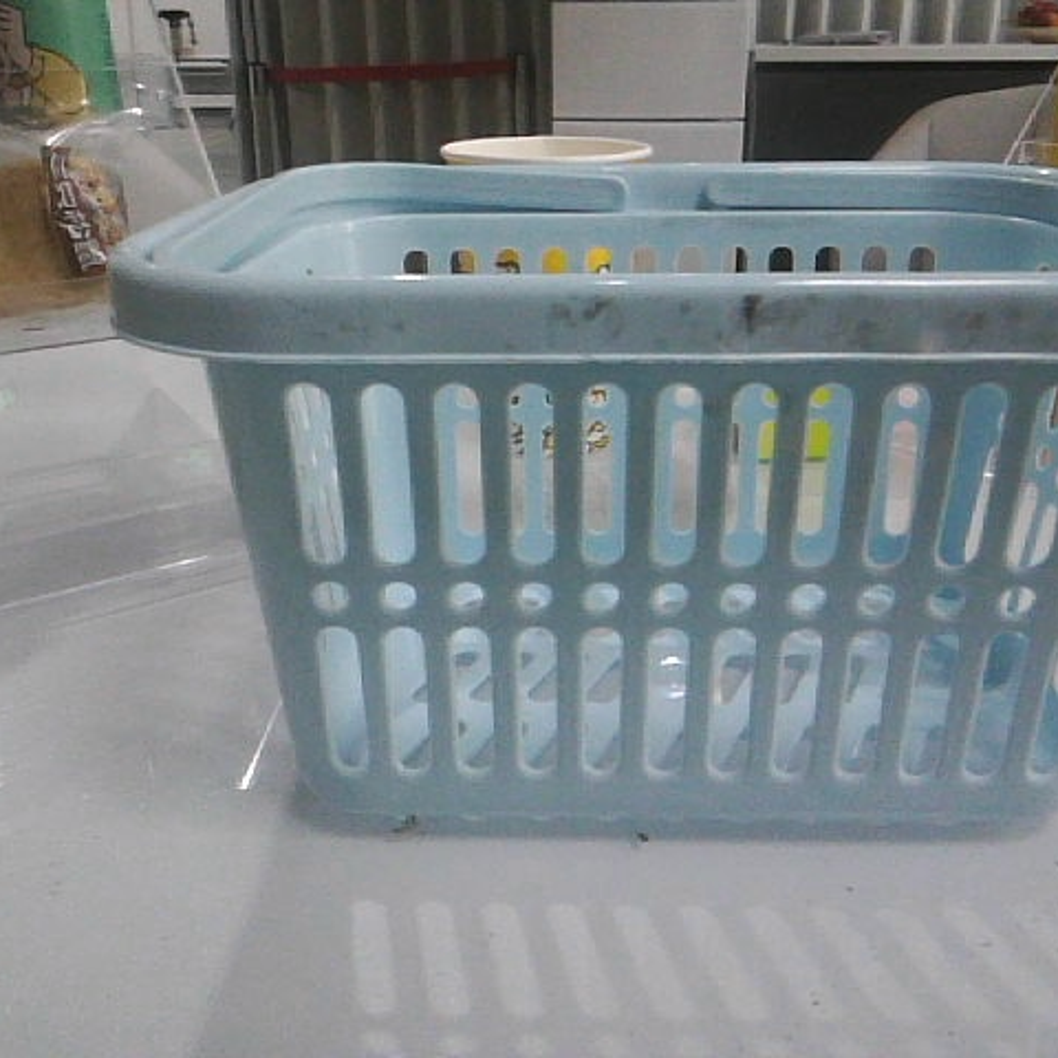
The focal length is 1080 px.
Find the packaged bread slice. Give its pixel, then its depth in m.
(34, 201), 0.532 m
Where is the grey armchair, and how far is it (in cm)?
(999, 122), 165.3 cm
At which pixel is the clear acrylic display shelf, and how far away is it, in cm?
(49, 486), 61.6 cm
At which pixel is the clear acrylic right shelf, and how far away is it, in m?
(1041, 126), 0.656 m
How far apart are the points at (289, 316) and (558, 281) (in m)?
0.062
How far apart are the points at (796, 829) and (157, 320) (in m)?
0.243
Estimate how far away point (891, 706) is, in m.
0.318
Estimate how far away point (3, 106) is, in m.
0.572
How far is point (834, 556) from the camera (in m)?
0.294
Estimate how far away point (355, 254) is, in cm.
44.5
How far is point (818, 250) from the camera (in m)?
0.450
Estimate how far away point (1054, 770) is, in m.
0.331
